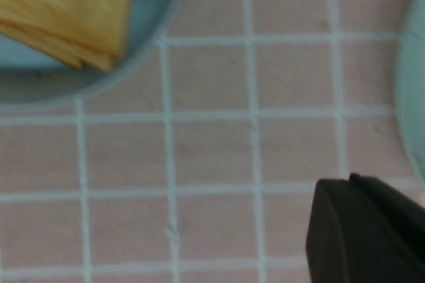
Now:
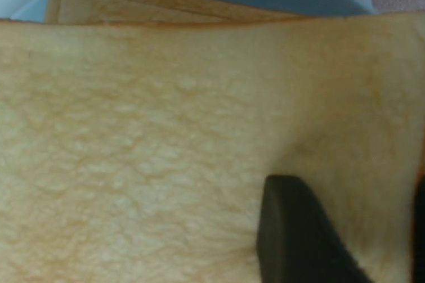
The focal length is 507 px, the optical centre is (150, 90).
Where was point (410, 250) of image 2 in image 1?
on the gripper
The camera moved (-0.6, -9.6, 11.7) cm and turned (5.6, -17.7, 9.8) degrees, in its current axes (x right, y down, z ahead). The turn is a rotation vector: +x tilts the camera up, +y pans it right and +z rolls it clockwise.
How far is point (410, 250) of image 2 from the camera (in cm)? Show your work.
Match in image 1: it moves with the camera, so can't triangulate
Estimated depth ≈ 10.4 cm
